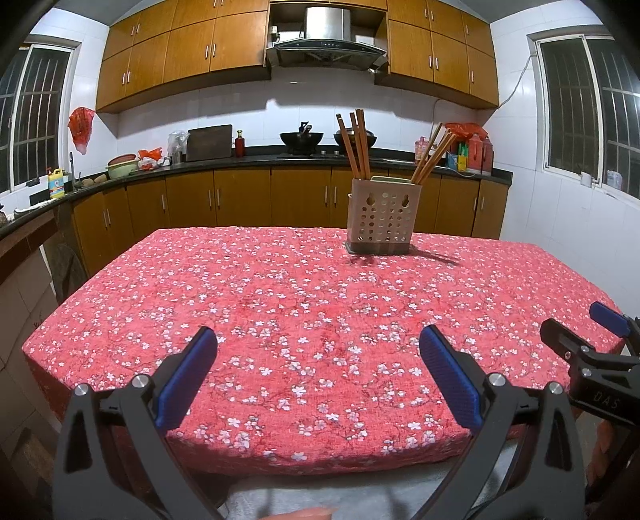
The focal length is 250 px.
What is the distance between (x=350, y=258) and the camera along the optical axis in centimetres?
45.0

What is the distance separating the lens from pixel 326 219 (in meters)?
1.61

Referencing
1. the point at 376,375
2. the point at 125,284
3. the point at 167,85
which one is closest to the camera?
the point at 376,375

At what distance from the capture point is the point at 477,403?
5.7cm

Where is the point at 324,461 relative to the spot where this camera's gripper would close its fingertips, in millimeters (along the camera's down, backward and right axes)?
(112, -6, 4)

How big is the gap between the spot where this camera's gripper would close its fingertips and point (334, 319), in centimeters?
16.5

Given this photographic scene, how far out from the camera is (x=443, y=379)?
0.08m

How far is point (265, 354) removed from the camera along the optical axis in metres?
0.23

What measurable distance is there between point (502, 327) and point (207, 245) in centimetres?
55.6

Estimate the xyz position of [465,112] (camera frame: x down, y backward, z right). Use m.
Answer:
(-1.481, -1.792, 1.451)

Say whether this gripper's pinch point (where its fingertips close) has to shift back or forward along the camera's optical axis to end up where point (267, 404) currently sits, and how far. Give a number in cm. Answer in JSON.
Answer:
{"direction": "forward", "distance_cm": 4.9}

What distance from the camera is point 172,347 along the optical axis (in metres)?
0.22

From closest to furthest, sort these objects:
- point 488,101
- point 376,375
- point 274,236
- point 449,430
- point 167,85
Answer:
point 449,430
point 376,375
point 274,236
point 167,85
point 488,101

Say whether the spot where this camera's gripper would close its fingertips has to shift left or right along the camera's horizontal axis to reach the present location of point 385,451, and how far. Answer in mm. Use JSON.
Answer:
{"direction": "right", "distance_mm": 51}

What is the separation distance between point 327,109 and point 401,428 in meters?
2.14

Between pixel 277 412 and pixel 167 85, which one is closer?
pixel 277 412

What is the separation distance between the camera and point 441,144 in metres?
0.36

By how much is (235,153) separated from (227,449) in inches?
81.97

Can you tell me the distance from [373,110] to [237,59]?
3.936 feet

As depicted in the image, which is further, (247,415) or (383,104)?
(383,104)

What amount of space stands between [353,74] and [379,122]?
1.640ft

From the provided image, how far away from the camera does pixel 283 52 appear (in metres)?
1.26

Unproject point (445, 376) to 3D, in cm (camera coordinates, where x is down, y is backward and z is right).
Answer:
(4.7, -8.3, 5.1)

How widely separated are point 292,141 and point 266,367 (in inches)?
65.04

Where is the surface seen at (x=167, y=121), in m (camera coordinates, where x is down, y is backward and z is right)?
(-1.278, -1.658, -1.379)

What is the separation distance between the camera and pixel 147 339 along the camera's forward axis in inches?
8.88

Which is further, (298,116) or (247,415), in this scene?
(298,116)
